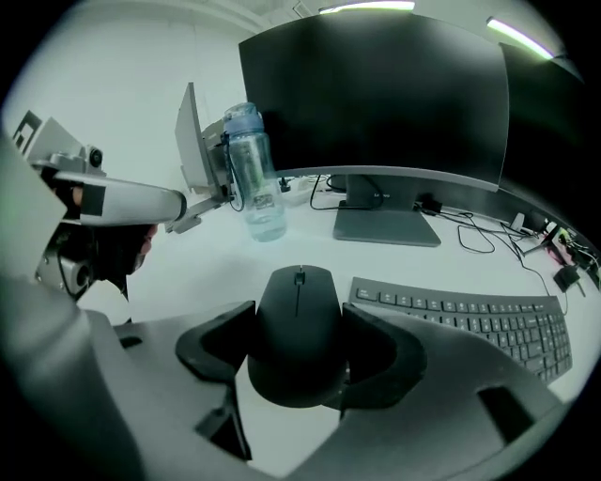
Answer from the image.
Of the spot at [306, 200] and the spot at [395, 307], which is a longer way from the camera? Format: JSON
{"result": "spot at [306, 200]"}
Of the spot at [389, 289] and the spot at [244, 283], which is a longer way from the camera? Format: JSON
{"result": "spot at [244, 283]"}
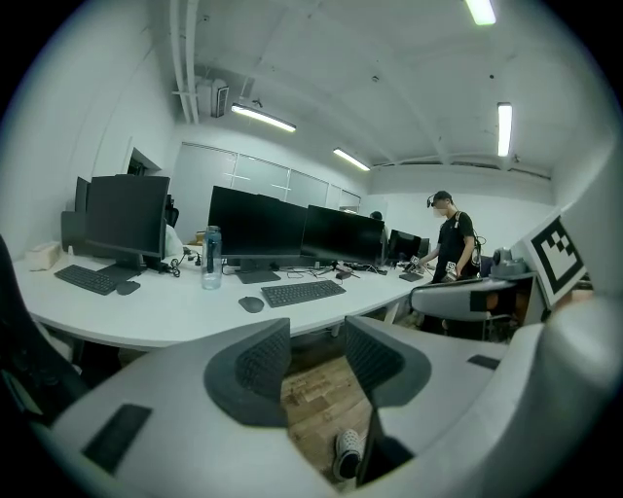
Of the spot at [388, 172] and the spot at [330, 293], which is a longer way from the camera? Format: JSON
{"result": "spot at [388, 172]"}
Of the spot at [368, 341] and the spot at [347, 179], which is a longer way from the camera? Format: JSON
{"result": "spot at [347, 179]"}
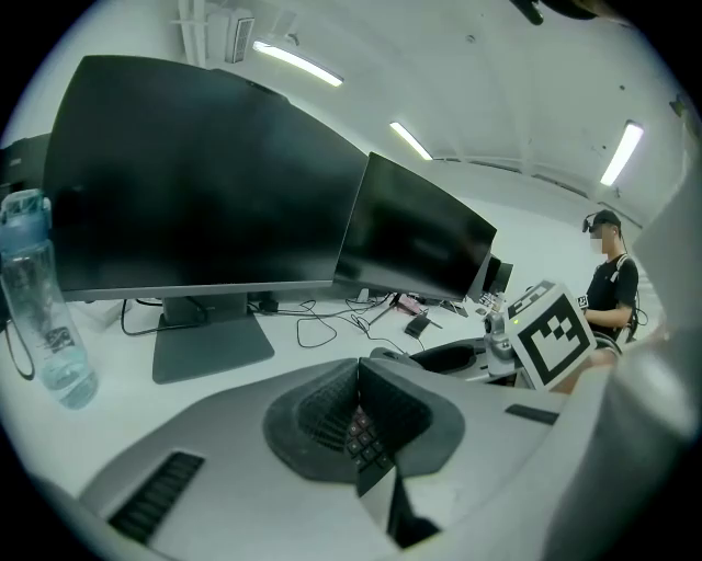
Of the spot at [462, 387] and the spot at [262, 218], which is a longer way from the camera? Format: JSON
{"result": "spot at [262, 218]"}
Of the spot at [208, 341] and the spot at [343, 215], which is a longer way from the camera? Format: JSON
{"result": "spot at [343, 215]"}
